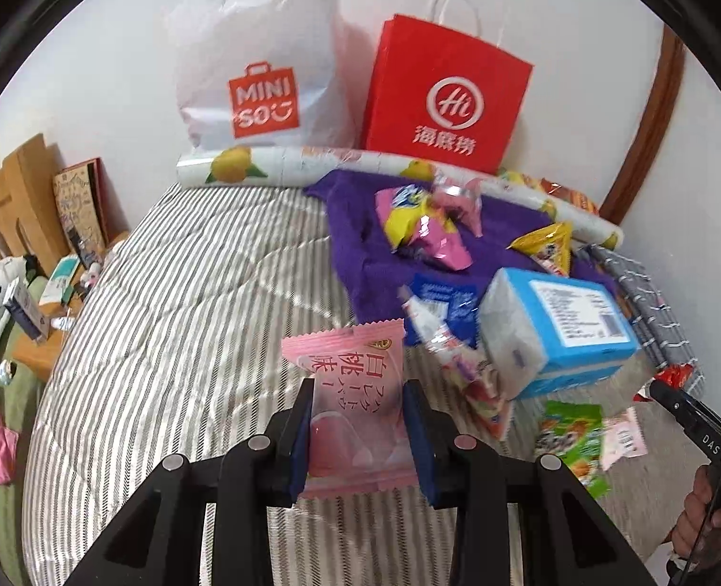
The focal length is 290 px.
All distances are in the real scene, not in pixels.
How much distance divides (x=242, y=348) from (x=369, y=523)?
5.50 inches

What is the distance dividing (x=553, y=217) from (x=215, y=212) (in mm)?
524

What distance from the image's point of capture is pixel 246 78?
275 millimetres

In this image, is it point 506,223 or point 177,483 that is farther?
point 506,223

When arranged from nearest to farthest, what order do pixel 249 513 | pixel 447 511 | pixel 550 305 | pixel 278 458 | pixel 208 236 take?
pixel 249 513 < pixel 278 458 < pixel 447 511 < pixel 550 305 < pixel 208 236

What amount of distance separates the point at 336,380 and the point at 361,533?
0.309 ft

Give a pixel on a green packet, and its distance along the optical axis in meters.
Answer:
[573, 439], 0.123 meters

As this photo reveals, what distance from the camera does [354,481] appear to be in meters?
0.093

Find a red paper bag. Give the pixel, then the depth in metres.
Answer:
[442, 92], 0.333 metres

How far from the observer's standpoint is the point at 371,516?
123 mm

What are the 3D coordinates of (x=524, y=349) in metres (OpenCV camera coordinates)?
(0.115, 0.038, 0.178)

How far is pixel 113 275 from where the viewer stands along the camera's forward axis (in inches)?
8.48

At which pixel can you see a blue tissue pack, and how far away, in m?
(556, 330), 0.169 m

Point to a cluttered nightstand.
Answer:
[50,309]

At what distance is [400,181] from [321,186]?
0.338 ft

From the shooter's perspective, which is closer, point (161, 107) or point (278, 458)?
point (278, 458)

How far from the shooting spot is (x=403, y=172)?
14.33 inches

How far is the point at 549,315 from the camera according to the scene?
178 millimetres

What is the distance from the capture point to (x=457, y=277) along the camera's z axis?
22.3 centimetres

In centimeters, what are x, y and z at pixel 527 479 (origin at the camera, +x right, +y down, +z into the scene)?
(4.6, 5.0, 5.8)

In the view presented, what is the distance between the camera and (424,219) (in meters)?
0.254

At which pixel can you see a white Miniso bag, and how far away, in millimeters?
(257,78), 278 millimeters

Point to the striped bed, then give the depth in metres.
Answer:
[176,316], 0.198 metres
